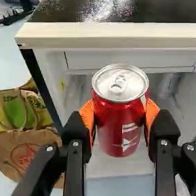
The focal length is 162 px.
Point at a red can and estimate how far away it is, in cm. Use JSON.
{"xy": [119, 132], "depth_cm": 18.5}
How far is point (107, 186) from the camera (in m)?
0.776
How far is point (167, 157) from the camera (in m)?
0.115
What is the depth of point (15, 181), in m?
0.765
